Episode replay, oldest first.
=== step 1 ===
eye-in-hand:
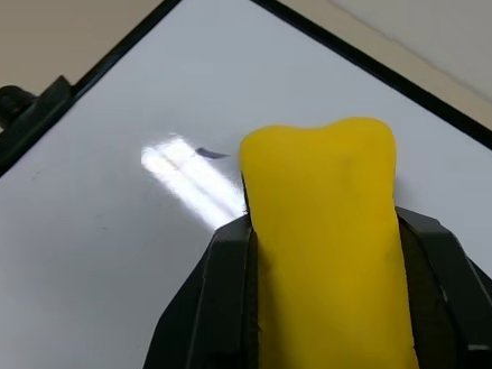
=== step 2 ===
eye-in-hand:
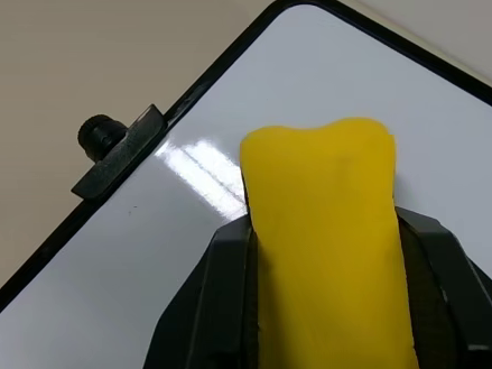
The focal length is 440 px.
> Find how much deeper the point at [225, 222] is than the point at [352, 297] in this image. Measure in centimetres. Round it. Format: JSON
{"estimate_cm": 3}
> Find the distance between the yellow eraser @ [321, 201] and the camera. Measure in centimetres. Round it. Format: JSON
{"estimate_cm": 9}
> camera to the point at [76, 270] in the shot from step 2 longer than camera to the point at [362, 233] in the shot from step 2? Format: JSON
{"estimate": true}
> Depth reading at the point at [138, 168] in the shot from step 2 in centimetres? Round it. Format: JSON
{"estimate_cm": 13}
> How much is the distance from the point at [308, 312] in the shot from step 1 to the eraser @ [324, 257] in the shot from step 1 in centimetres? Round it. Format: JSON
{"estimate_cm": 1}
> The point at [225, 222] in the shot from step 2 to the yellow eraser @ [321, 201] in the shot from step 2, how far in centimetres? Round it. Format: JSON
{"estimate_cm": 3}
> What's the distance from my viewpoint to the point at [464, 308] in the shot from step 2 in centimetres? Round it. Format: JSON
{"estimate_cm": 6}
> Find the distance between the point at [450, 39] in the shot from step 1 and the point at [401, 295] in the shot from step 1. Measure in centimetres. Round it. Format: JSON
{"estimate_cm": 10}
